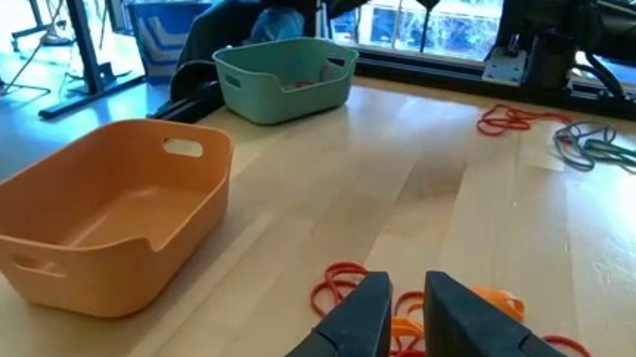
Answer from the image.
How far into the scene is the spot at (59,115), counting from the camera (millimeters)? 2549 millimeters or so.
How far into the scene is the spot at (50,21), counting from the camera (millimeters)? 3120 millimeters or so.
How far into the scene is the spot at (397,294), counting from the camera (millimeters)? 294 millimeters or so.
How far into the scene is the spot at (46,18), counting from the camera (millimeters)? 3452 millimeters or so.
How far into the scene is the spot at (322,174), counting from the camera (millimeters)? 430 millimeters or so.
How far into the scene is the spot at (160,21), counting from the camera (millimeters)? 2908 millimeters or so.
